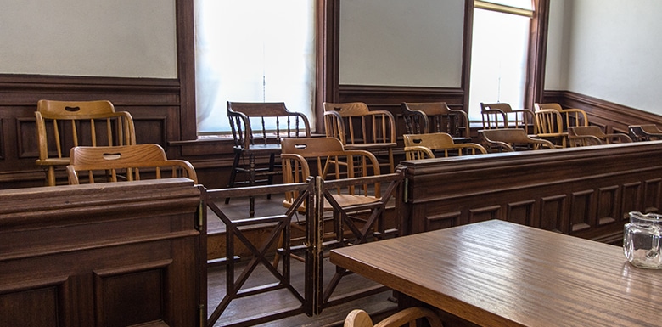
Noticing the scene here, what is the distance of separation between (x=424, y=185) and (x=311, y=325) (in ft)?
2.37

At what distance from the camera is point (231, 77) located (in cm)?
430

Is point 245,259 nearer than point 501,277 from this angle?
No

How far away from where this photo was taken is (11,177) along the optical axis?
11.0 feet

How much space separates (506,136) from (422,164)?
1.61m

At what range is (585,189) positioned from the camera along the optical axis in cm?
304

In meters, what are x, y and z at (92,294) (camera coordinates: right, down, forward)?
(-0.62, 0.34, 1.40)

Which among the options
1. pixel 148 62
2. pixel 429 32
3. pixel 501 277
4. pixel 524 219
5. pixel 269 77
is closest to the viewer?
pixel 501 277

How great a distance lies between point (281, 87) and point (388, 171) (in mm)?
1225

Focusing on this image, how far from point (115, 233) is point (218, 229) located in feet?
4.93

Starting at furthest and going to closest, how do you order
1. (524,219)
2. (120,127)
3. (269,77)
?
(269,77)
(120,127)
(524,219)

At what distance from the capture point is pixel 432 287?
3.26ft

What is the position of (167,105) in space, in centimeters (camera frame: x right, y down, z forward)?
(-119, -42, 391)

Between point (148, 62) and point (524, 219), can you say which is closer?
point (524, 219)

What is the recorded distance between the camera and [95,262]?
1.39 metres

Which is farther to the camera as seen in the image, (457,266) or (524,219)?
(524,219)

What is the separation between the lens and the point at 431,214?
2.25 m

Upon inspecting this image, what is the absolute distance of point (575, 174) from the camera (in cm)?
294

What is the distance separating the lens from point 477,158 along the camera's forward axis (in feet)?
7.89

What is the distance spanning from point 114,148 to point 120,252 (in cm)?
74

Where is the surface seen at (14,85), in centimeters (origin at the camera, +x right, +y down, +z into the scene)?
(-198, -49, 335)

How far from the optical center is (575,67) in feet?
22.9

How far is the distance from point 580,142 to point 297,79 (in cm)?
243
